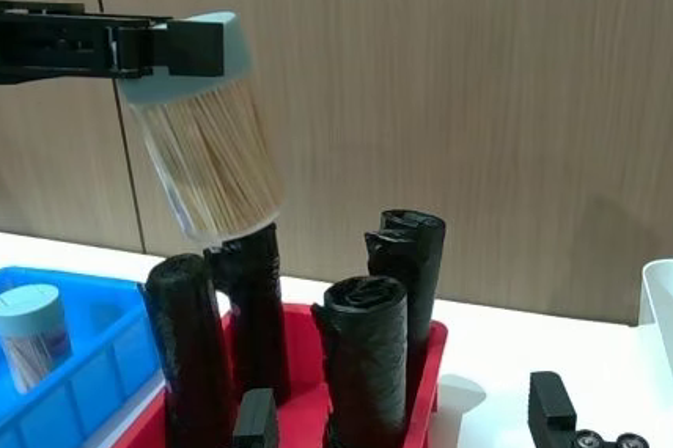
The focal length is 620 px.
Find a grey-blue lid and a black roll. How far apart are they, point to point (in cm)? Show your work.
Grey-blue lid: pixel (25, 310), depth ≈ 47.8 cm
Black roll: pixel (180, 297), depth ≈ 35.6 cm
Difference in the image plane ≈ 16.5 cm
Depth difference = 47.8 - 35.6 = 12.2 cm
Straight-line distance = √(difference in the image plane² + depth difference²) = √(16.5² + 12.2²) = 20.5 cm
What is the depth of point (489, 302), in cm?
64.9
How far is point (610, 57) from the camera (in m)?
0.527
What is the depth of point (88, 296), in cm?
55.8
